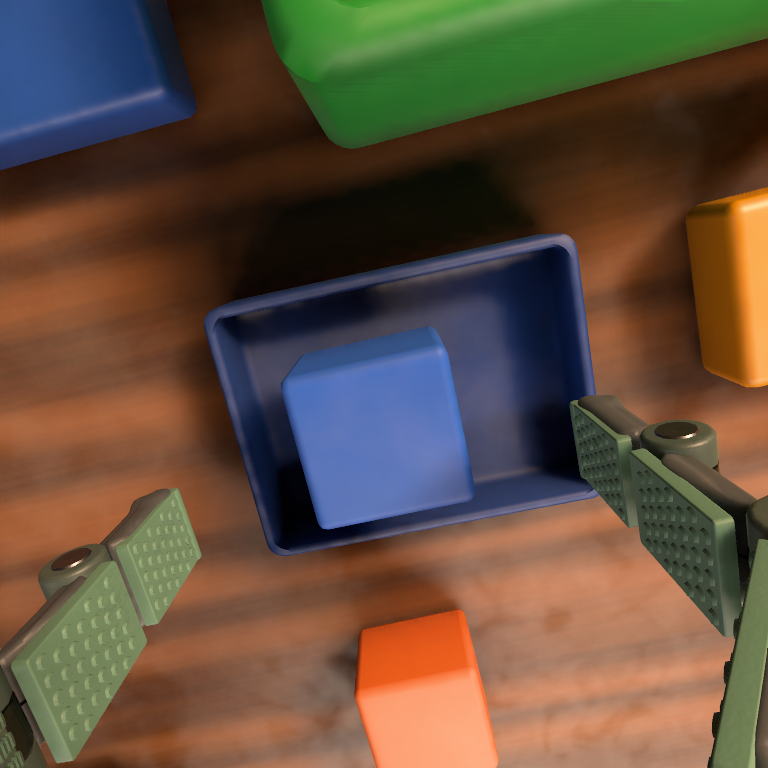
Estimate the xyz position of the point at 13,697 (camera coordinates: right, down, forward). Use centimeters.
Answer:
(-6.9, 5.9, 10.7)

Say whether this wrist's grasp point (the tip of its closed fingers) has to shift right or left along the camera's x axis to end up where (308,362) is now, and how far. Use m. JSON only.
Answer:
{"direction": "left", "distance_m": 0.027}

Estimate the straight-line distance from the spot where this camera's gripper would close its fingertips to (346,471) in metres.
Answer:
0.040

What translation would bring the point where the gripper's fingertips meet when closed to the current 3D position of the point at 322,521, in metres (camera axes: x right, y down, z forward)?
(-0.021, 0.019, 0.043)

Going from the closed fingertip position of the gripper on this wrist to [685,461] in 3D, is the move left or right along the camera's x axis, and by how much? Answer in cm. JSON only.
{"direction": "right", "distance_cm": 6.5}

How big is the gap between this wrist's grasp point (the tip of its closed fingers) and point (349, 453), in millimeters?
39

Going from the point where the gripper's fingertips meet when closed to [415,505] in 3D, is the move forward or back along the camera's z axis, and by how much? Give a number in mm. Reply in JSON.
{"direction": "forward", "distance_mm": 41}

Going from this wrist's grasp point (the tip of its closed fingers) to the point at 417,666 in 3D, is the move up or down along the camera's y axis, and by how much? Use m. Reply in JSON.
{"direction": "down", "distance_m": 0.106}

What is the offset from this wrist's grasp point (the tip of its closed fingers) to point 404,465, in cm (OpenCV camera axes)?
(0.9, -0.3, 3.7)

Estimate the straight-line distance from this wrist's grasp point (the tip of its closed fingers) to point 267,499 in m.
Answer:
0.116

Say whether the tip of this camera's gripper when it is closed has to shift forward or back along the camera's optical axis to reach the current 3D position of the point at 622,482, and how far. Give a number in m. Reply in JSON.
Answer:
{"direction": "back", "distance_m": 0.029}

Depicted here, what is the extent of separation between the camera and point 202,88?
253 millimetres

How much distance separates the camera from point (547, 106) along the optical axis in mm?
254

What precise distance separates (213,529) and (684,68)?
12.35 inches

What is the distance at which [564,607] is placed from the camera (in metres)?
0.315

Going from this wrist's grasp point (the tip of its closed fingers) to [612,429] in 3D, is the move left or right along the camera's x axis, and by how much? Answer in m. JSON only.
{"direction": "right", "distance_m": 0.058}

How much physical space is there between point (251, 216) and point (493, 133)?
11.6 cm

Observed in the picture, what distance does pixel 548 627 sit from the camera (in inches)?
12.53

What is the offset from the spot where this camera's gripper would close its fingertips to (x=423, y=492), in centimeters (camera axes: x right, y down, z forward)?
(1.6, 0.8, 4.0)

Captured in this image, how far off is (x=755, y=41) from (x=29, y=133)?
0.303 meters
